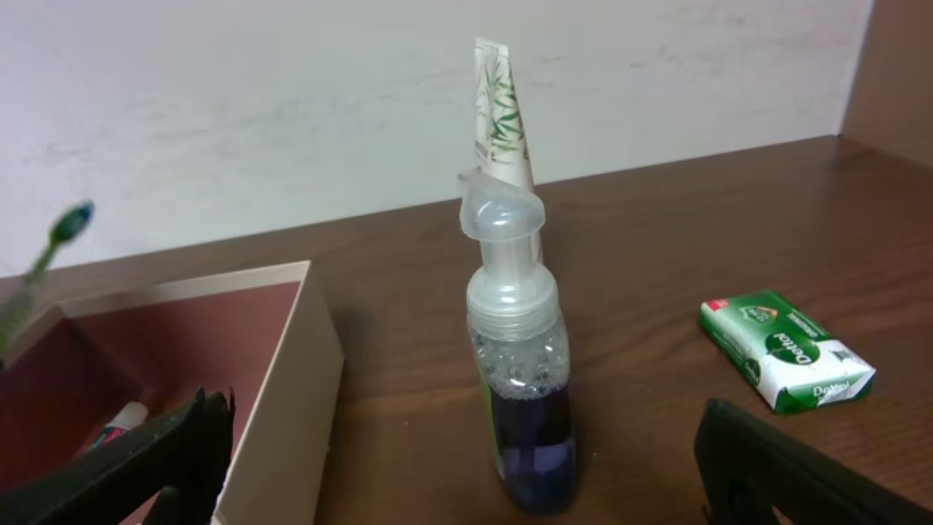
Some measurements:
Suppose someone rolled the green packet located at column 805, row 372 directly at the bottle located at column 513, row 308. Would it head toward the right or left of the photo? Format: JSON
Answer: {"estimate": "left"}
Which side of the photo is the green packet located at column 805, row 372 on, right or left? Format: JSON
Answer: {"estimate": "right"}
